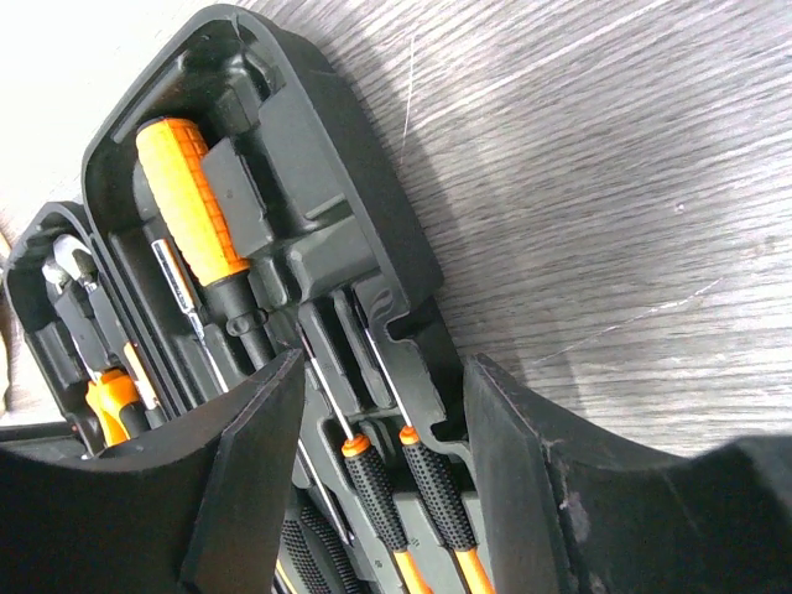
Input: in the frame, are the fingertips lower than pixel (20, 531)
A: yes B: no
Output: B
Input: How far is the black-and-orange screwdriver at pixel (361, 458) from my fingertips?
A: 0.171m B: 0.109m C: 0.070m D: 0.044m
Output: D
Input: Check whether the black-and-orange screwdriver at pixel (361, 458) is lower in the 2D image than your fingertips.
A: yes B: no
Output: A
